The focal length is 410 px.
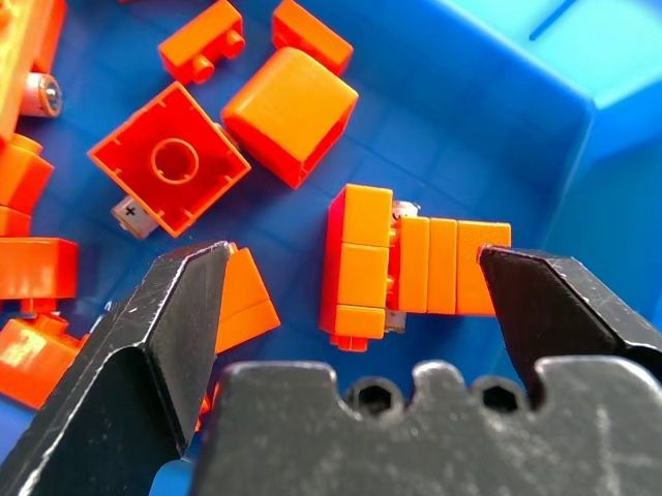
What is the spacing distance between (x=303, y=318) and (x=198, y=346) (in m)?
0.084

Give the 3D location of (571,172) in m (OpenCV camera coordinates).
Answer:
(0.116, -0.036, 0.191)

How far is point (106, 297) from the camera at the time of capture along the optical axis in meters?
0.150

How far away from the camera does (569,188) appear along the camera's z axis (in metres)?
0.189

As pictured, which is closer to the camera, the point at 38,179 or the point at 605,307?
the point at 605,307

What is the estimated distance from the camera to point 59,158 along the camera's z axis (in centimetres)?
15.3

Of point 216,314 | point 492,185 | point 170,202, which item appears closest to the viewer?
point 216,314

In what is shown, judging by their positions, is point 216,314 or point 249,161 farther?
point 249,161

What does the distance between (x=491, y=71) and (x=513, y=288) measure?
0.441 ft

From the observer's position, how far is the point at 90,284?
5.86 inches

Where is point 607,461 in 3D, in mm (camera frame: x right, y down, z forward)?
(31, 24, 45)

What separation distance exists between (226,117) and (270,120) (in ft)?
0.054

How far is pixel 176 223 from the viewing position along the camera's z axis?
0.443ft

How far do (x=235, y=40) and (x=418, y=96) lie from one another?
8.1 cm

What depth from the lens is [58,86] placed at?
0.153 m

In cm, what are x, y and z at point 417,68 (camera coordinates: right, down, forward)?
(4.1, -8.0, 18.0)

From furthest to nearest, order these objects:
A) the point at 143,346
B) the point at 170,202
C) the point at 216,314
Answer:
the point at 170,202
the point at 216,314
the point at 143,346

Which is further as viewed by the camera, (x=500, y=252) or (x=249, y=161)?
(x=249, y=161)

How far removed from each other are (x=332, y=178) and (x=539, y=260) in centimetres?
10.3

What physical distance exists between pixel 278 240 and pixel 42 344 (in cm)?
8.6

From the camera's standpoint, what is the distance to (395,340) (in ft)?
0.546

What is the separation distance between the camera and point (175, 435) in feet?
0.227

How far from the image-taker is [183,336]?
2.87 inches
